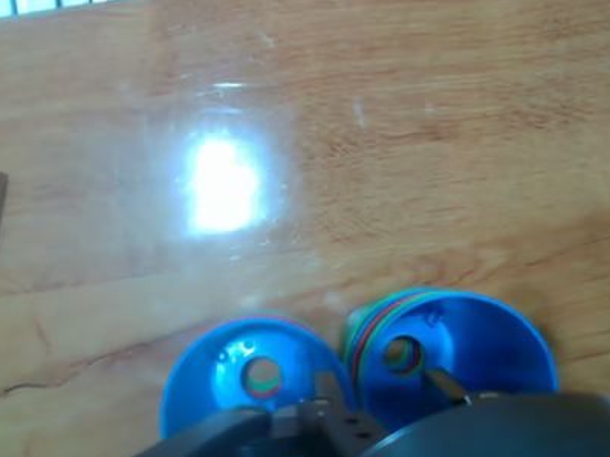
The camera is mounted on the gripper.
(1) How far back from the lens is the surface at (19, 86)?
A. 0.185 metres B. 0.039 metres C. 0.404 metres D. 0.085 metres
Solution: C
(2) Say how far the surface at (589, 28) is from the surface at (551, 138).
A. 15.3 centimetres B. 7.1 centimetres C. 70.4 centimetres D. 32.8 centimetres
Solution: B
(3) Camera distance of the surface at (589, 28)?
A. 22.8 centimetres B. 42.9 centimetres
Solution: B
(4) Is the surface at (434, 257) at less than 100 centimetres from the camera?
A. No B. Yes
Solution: B
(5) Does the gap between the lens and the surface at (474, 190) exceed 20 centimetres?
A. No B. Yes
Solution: B
